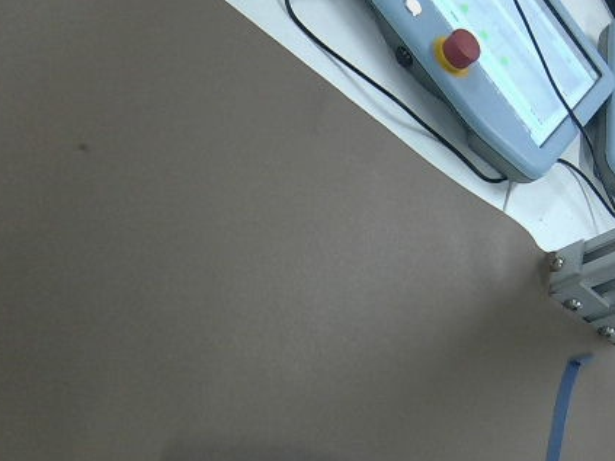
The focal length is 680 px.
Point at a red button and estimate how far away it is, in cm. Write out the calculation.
Position in the image: (460, 48)
Endpoints: (448, 36), (474, 62)
Size in pixels = √((474 - 448)² + (62 - 36)²) = 37 px
Real size ≈ 2.8 cm
Distance from the camera = focal length × real size / size in pixels = 680 × 2.8 / 37 = 51.5 cm
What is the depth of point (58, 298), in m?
0.244
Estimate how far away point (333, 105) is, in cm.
35.0
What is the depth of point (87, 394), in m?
0.239
